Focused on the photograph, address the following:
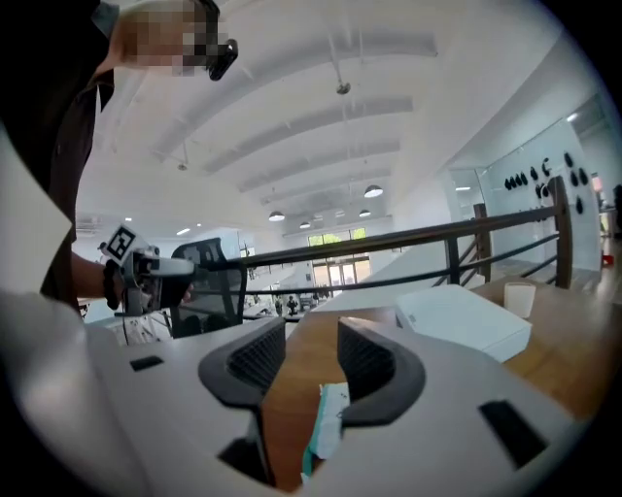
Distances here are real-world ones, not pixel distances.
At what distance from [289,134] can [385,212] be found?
5.448 metres

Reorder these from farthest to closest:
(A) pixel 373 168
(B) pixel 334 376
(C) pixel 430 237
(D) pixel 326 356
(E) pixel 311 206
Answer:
1. (E) pixel 311 206
2. (A) pixel 373 168
3. (C) pixel 430 237
4. (D) pixel 326 356
5. (B) pixel 334 376

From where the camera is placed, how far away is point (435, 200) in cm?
286.0

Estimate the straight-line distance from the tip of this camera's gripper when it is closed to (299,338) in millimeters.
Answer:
396

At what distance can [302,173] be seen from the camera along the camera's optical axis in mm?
4594

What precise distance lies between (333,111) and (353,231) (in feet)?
17.338

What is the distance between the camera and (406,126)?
2.714 meters

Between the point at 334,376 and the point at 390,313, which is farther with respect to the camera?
the point at 390,313

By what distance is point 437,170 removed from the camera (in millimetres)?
2335

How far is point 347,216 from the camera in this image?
22.337ft

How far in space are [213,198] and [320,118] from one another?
4043 millimetres

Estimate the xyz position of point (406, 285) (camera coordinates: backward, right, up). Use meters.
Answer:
(-1.912, 1.444, -0.621)

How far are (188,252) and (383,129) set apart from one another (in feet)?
14.743

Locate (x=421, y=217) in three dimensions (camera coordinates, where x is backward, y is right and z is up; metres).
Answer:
(-3.748, 3.347, 0.803)

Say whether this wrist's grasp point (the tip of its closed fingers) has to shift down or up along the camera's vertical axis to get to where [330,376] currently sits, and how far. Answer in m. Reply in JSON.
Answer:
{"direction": "down", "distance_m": 0.227}

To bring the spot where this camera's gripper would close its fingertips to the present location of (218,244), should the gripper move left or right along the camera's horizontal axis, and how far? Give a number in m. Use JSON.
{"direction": "left", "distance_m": 0.470}

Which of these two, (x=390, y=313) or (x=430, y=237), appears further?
(x=430, y=237)

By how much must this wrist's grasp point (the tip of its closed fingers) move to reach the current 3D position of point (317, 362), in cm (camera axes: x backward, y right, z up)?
(-19.1, 2.4, -23.4)

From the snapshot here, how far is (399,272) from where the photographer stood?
1.952m

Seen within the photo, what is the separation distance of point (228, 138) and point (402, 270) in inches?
170.57

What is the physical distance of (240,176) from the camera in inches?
168.22

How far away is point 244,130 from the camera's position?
254.9cm

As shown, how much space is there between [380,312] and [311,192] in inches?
220.59

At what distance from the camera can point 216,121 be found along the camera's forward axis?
2.043m

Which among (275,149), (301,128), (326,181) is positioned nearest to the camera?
(301,128)

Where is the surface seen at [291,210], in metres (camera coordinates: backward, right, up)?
(-6.877, -0.917, 1.656)

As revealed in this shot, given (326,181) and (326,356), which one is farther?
(326,181)
